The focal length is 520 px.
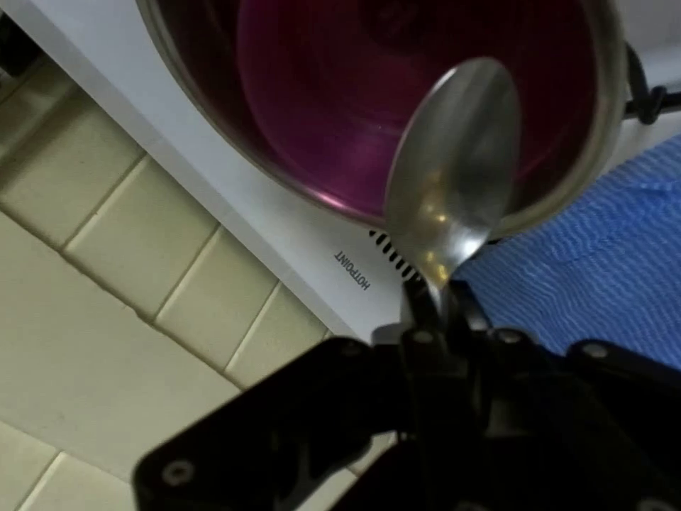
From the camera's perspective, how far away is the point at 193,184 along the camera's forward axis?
356mm

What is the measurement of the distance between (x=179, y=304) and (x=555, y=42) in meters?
0.33

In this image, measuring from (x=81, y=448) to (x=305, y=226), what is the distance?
0.712 ft

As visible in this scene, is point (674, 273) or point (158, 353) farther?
point (158, 353)

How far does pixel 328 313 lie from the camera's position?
0.43 metres

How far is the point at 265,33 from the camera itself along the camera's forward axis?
0.17m

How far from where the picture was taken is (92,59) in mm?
299

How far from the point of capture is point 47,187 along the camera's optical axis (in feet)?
1.11

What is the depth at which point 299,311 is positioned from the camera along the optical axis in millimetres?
486

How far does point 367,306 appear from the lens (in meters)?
0.43

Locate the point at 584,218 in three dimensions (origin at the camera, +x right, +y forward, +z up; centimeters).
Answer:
(15.5, 33.1, 2.4)

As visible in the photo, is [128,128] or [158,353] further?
[158,353]

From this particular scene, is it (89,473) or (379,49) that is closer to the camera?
(379,49)

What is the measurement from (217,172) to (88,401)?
0.18 meters

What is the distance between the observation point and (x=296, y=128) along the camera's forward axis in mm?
208

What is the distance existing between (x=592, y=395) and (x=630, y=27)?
0.776 feet

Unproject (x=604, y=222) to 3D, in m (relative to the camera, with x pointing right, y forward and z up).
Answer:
(0.165, 0.326, 0.021)
